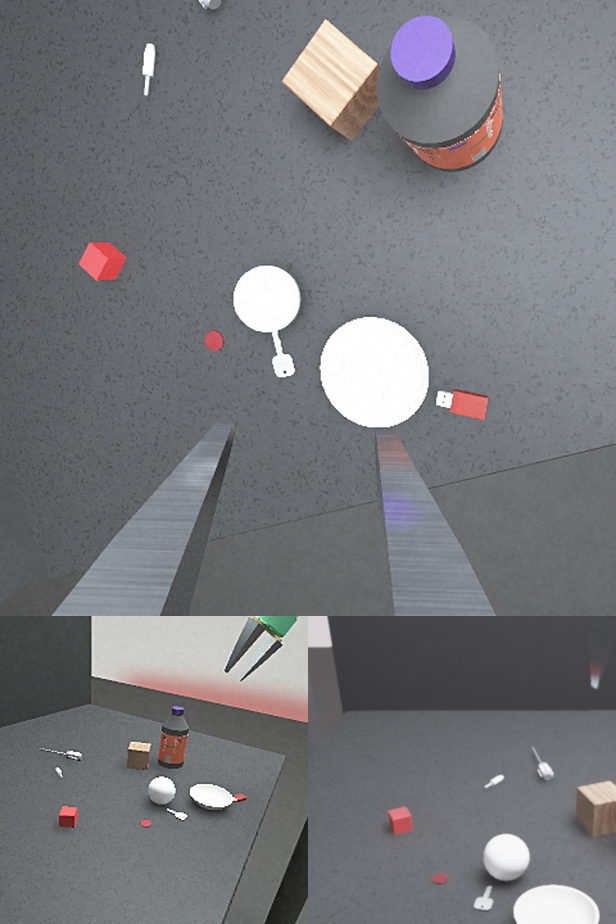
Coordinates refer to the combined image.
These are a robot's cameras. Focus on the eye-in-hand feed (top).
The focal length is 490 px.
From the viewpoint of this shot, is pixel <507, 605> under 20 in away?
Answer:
No
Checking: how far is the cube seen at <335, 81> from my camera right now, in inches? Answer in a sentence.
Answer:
The range from the camera to the cube seen at <335, 81> is 14.0 in.
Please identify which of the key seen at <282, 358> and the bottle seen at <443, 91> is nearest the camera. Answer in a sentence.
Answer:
When the key seen at <282, 358> and the bottle seen at <443, 91> are compared by distance to the camera, the closer is the bottle.
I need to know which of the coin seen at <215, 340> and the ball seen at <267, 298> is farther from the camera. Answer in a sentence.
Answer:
Between the coin seen at <215, 340> and the ball seen at <267, 298>, the one lying at greater depth is the coin.
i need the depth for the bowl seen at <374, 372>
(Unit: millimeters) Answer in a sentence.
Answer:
The distance from the camera to the bowl seen at <374, 372> is 418 mm.
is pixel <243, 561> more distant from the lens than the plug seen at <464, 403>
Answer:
Yes
